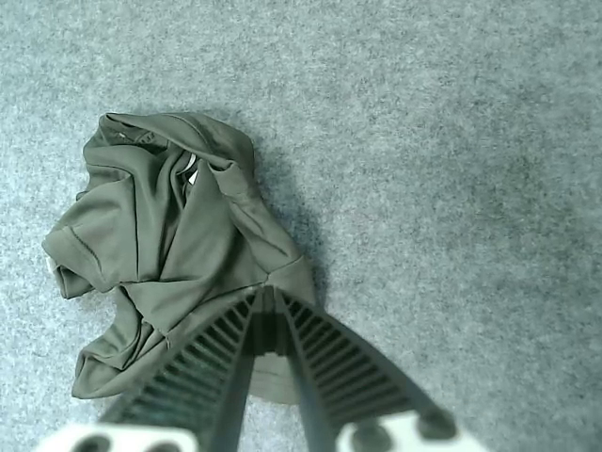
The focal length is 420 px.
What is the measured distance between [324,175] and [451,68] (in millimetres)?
114

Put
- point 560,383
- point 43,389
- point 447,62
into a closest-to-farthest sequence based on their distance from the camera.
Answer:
point 560,383
point 447,62
point 43,389

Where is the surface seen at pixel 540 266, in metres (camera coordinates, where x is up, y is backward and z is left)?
(-0.025, -0.272, -0.154)

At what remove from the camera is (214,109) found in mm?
334

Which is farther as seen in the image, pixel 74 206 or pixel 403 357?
pixel 74 206

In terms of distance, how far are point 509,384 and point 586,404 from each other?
0.045 metres

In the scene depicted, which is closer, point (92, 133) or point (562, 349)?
point (562, 349)

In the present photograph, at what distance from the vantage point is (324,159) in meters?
0.310

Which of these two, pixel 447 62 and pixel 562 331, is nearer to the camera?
pixel 562 331

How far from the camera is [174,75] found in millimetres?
345

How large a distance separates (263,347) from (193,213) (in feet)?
0.619

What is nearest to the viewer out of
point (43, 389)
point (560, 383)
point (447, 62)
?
point (560, 383)

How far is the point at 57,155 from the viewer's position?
1.183 feet

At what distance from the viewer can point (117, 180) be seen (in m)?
0.335

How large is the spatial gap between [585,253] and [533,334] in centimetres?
6.0

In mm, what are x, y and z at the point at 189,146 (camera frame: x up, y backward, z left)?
(54, -284, 73)

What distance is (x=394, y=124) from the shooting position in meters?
0.302

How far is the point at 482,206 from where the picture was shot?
283 mm

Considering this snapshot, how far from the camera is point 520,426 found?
0.869 ft

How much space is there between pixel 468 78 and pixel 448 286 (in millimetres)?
143

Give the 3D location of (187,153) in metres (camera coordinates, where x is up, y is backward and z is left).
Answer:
(0.052, -0.301, 0.079)

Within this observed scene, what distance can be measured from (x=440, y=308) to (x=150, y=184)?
21.6cm

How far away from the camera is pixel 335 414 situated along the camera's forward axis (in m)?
0.081
